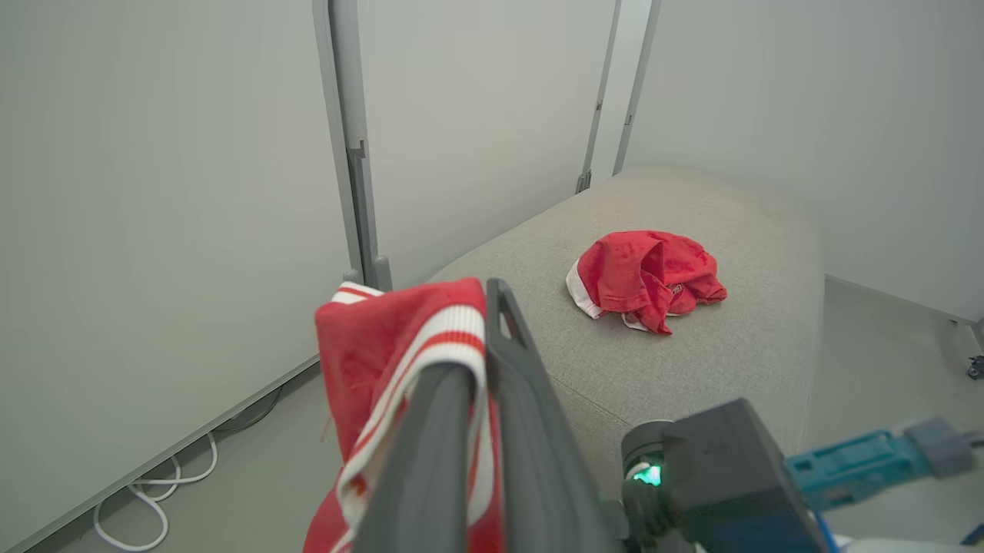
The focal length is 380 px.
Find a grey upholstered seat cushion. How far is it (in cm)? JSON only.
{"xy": [633, 377], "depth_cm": 43.9}
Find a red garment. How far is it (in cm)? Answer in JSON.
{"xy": [643, 275], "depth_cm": 49.4}
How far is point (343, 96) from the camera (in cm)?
65.8
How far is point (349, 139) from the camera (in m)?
0.70
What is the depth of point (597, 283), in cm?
51.7
